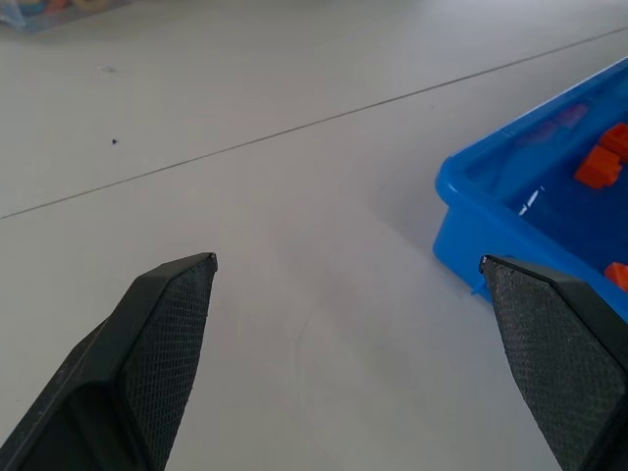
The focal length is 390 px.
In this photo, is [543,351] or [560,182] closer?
[543,351]

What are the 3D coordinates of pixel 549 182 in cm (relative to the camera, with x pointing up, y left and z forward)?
(4.0, -16.8, 27.2)

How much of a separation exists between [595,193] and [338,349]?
225mm

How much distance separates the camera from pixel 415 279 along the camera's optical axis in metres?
0.216

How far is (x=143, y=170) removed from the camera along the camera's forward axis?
0.798 ft

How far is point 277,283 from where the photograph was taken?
0.205 meters

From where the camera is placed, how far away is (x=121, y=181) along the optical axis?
0.775 ft

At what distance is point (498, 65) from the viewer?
393 millimetres

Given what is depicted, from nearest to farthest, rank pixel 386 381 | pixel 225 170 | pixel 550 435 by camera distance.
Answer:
pixel 550 435 < pixel 386 381 < pixel 225 170

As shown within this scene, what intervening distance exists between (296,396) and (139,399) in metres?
0.115

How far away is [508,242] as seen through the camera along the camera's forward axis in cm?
16.9

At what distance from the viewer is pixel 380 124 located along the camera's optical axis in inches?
11.90

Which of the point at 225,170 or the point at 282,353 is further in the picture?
the point at 225,170

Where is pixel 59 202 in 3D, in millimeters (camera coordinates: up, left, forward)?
(21, 148, 220)

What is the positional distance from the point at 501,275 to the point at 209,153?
213 mm

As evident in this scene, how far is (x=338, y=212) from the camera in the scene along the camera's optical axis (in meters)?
0.240

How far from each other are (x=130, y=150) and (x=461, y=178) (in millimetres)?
207

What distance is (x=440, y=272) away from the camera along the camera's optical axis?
0.718 ft

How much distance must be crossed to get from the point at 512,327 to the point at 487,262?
19 millimetres

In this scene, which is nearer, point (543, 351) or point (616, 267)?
point (543, 351)

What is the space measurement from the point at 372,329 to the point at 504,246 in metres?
0.074

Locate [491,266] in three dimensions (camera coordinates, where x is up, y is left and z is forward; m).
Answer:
(-0.007, -0.046, 0.099)

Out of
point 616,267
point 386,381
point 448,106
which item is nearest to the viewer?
point 386,381
